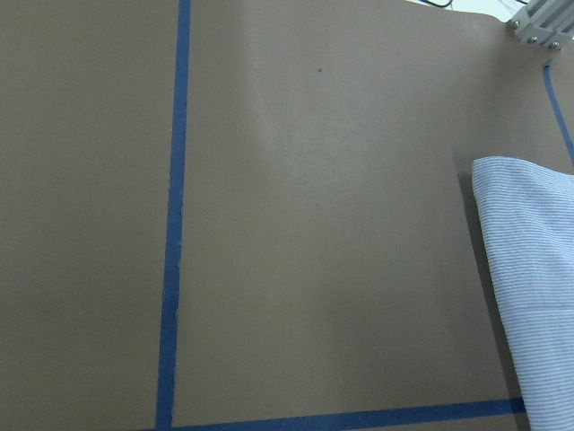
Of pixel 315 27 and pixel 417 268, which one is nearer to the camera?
pixel 417 268

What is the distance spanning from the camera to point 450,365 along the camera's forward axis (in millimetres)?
304

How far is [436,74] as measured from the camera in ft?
1.370

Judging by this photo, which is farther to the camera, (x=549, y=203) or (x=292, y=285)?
(x=549, y=203)

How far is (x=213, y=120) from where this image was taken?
0.325 m

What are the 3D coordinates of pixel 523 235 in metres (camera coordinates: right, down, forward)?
(0.204, 0.015, 0.360)

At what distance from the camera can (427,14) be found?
1.474 feet

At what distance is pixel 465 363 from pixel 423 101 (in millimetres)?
236

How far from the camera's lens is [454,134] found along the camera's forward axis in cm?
39.4

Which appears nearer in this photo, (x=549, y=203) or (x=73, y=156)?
(x=73, y=156)

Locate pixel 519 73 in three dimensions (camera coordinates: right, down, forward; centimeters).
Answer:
(25.5, -15.9, 45.7)

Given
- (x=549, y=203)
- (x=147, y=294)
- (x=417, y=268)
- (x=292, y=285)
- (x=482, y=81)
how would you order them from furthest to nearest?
(x=482, y=81)
(x=549, y=203)
(x=417, y=268)
(x=292, y=285)
(x=147, y=294)

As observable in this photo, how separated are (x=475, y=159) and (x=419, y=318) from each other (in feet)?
0.506

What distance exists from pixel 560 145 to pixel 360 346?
0.317 metres

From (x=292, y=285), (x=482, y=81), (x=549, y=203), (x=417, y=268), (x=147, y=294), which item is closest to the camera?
(x=147, y=294)

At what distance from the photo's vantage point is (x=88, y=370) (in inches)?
9.44

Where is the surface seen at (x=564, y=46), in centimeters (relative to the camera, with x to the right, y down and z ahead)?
(33.5, -20.7, 50.0)

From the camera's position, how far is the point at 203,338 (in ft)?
0.864

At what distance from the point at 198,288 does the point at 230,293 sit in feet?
0.070

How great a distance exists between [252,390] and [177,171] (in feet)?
0.517

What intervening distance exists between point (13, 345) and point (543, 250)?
399 millimetres

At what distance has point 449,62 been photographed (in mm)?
430

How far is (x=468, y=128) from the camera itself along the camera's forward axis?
1.320 feet
